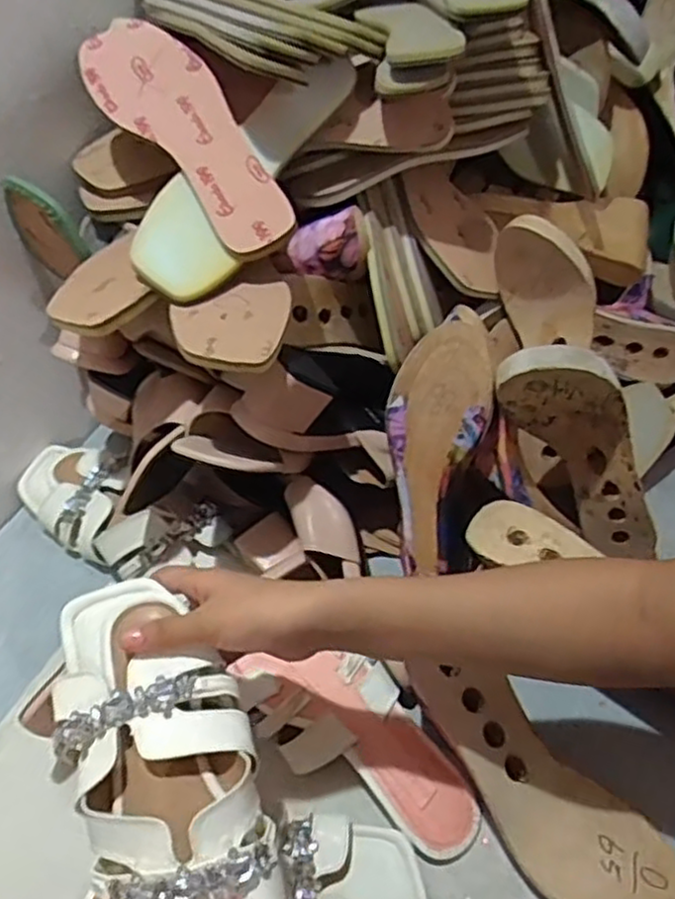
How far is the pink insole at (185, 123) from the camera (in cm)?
54.9
